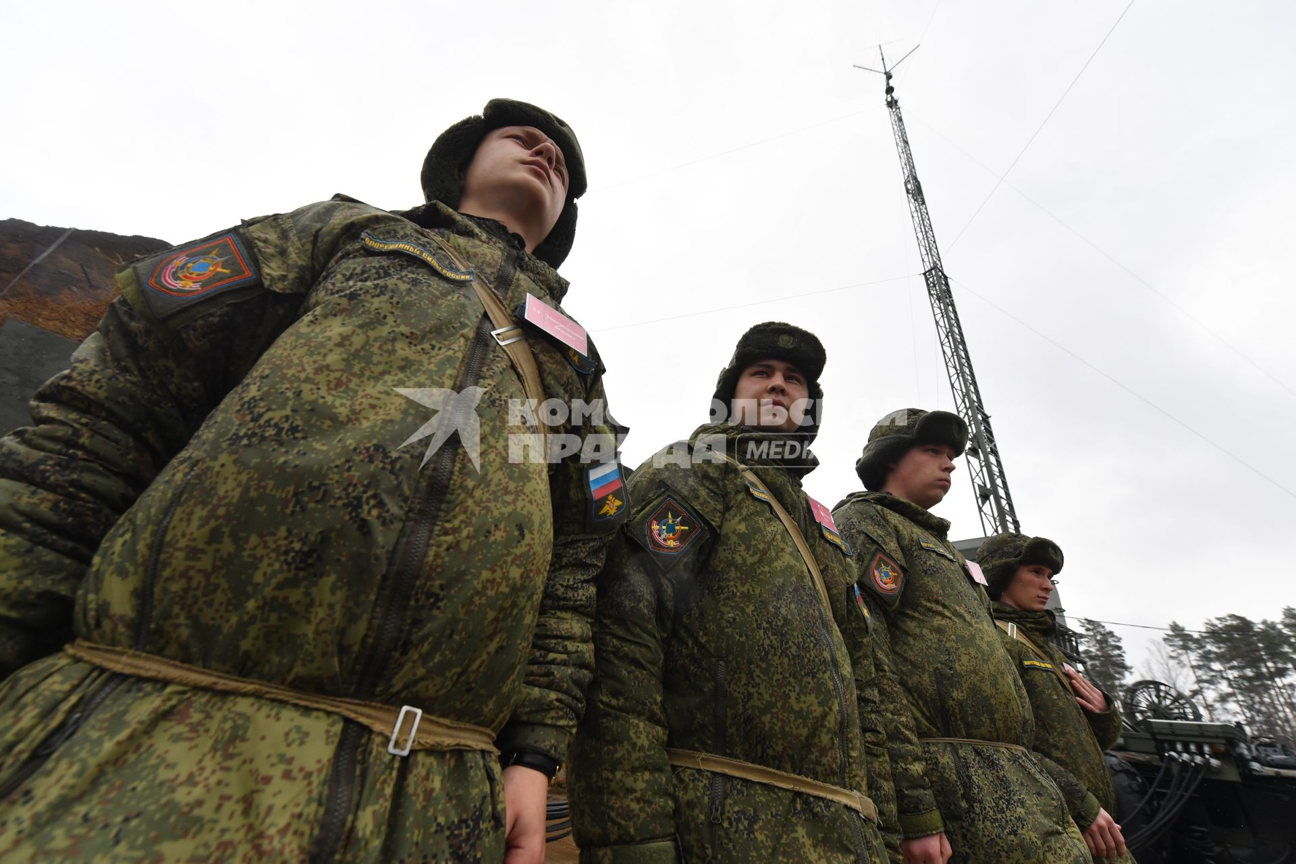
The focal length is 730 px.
Need to know the nearer one: the winter camouflage jacket at (1062, 714) or the green jacket sleeve at (569, 597).
=> the green jacket sleeve
I'm curious how wide the shoulder strap at (504, 331) is. (in cm) A rough figure will do.
=> 3 cm
I'd like to know the width of the green fur hat at (467, 145). (in cm) A rough figure will do.
=> 22 cm
Which has more distance from the camera: the green fur hat at (467, 145) or the shoulder strap at (504, 331)?
=> the green fur hat
What's the range from the camera to the tan web belt at (347, 709)? (in cm) A rough figure will do.
=> 63 cm
